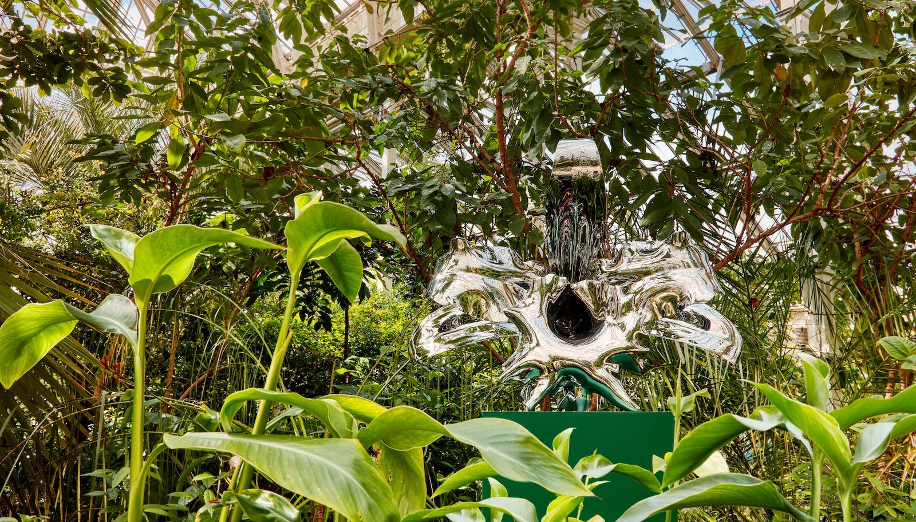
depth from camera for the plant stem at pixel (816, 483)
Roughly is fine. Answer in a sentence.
The plant stem at pixel (816, 483) sits 1.7 metres from the camera.
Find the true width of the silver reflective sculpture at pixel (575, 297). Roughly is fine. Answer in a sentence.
The span of the silver reflective sculpture at pixel (575, 297) from edge to edge is 1.0 metres.
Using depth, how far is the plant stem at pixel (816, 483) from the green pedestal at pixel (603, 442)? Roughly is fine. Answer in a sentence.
The straight-line distance between the plant stem at pixel (816, 483) and the green pedestal at pixel (603, 442) is 0.9 metres.
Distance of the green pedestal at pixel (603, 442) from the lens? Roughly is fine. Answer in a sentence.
Relative to the camera, the green pedestal at pixel (603, 442) sits at a depth of 2.6 metres.
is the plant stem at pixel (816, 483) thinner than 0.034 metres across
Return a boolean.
true
